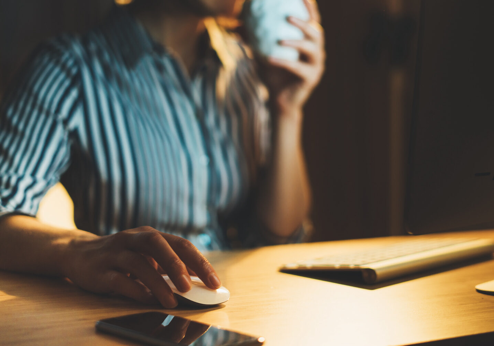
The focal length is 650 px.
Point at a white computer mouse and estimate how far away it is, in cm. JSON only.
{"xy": [199, 293], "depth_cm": 75.6}
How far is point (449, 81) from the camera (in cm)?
80.9
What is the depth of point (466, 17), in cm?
81.6
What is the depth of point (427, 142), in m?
0.805
